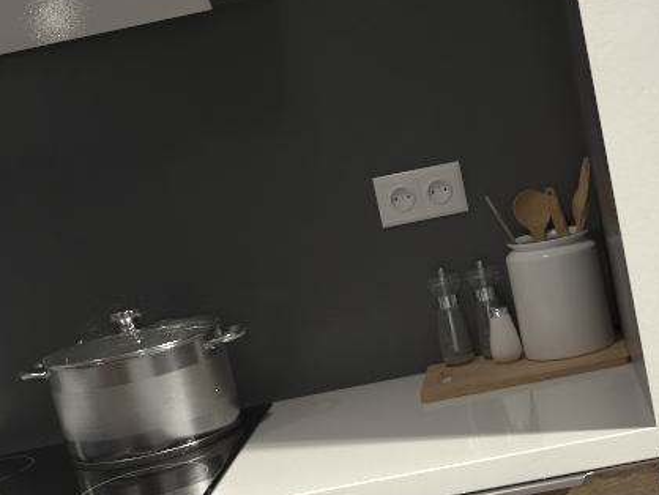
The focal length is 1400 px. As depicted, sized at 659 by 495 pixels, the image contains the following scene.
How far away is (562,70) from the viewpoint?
228 cm

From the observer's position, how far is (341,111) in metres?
2.33

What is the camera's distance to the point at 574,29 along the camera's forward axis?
1.89 meters

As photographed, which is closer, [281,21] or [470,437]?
[470,437]

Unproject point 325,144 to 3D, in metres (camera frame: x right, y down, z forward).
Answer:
(0.00, -0.17, 2.34)

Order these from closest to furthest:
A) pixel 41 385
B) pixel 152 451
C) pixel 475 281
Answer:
pixel 152 451, pixel 475 281, pixel 41 385

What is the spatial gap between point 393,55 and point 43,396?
841mm

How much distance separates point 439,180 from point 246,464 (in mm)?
601

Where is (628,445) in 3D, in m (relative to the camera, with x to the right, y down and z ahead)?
(0.38, 0.25, 1.74)

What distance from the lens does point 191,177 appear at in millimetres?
2379

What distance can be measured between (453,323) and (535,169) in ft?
0.95

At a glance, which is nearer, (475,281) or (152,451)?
(152,451)

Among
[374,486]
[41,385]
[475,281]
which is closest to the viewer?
[374,486]

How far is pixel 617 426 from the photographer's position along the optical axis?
178cm

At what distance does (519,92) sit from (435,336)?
0.43 metres

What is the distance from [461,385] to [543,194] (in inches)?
14.3

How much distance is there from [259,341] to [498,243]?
0.44m

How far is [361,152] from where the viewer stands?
2336mm

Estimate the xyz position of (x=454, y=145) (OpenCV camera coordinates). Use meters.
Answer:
(0.21, -0.17, 2.31)

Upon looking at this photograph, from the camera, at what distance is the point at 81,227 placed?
2413mm

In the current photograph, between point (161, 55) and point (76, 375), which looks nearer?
point (76, 375)

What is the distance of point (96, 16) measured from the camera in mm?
2271

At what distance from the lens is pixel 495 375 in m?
2.17
